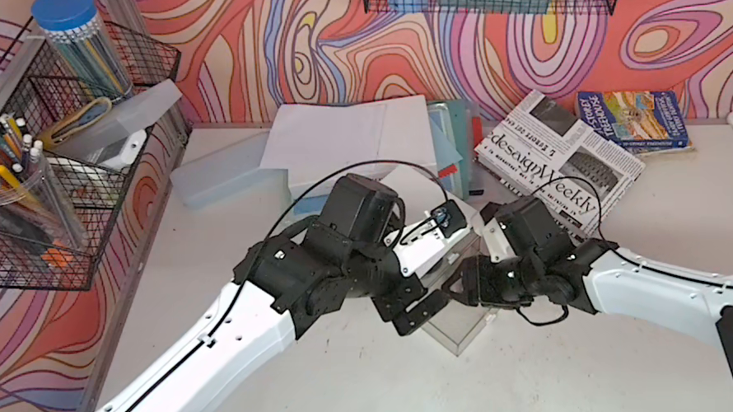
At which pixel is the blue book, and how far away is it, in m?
(649, 120), 1.165 m
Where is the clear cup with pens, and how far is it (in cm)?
(1, 167), 57.4 cm
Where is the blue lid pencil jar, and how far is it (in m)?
(67, 16), 0.703 m
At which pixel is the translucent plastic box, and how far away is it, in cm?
(218, 165), 116.1 cm
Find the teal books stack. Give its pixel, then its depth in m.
(459, 154), 1.115 m
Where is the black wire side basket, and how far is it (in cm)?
(27, 189), 62.3 cm
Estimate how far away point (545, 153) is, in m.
1.09
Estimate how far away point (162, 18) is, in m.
1.07
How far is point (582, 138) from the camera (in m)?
1.09
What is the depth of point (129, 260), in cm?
107.4
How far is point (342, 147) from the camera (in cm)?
110.9
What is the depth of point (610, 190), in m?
1.05
